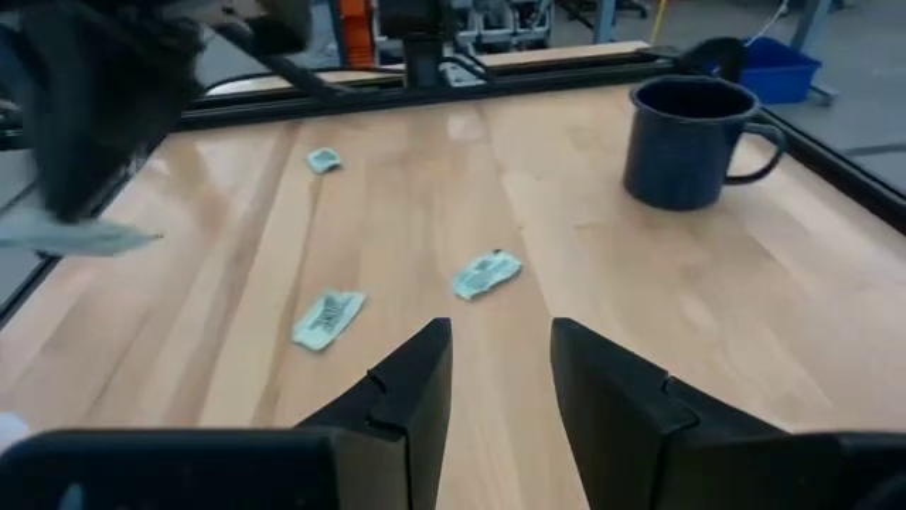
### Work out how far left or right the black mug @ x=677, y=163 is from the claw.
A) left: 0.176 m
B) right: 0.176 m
B

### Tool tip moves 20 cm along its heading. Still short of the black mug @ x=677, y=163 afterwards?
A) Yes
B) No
A

